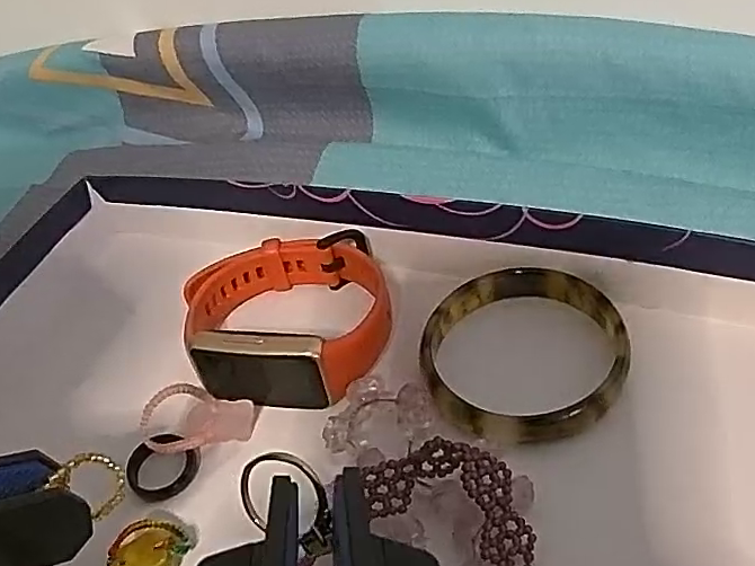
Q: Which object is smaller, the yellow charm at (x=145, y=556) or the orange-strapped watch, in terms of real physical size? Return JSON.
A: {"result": "yellow charm"}
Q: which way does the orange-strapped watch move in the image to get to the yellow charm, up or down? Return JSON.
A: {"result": "down"}
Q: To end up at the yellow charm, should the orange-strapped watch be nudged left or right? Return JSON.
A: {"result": "left"}
